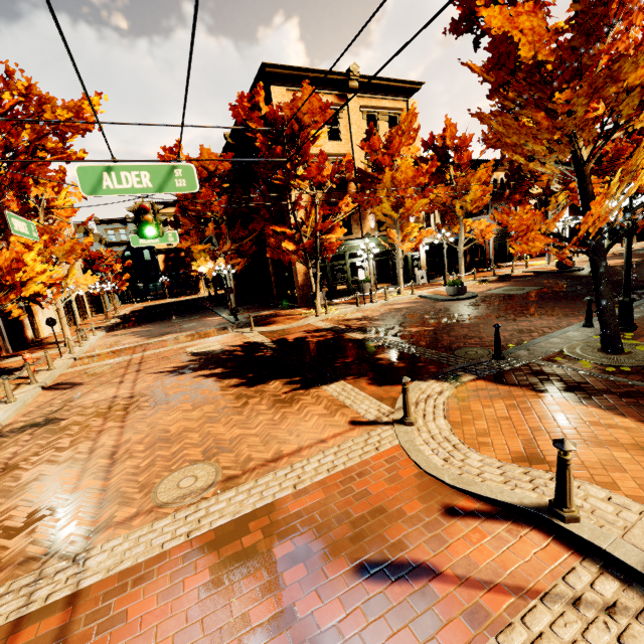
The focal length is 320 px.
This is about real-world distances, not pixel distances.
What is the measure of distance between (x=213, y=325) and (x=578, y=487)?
18.9m

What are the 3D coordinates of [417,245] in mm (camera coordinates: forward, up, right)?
(18516, 4426, 5468)

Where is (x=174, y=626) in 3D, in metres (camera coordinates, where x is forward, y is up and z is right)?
(2.98, -2.82, -1.37)

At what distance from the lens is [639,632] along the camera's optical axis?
2469mm

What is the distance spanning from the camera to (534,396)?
590 cm

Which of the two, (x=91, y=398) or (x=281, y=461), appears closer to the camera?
(x=281, y=461)

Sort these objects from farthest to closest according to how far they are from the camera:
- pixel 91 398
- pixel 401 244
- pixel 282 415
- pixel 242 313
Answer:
pixel 242 313 → pixel 401 244 → pixel 91 398 → pixel 282 415

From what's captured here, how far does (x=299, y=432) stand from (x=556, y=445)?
4.07m

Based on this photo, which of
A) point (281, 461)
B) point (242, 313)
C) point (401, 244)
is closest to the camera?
point (281, 461)

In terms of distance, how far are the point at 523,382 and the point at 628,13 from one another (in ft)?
22.8

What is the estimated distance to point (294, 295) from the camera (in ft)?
75.4

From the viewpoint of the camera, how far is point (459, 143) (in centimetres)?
2058

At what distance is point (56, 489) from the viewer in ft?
17.6

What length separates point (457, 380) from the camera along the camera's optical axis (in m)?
7.20

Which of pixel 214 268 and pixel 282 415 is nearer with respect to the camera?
pixel 282 415

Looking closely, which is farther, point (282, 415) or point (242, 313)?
point (242, 313)

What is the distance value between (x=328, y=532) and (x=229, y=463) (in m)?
2.31

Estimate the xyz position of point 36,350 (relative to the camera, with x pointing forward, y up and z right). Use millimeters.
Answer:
(19219, -1712, -17027)

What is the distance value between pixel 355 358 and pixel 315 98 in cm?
1117

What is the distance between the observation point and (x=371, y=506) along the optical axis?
4.05 meters

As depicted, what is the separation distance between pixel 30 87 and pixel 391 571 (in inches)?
611

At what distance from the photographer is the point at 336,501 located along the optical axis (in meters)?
4.21

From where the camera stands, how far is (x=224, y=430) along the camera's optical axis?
258 inches
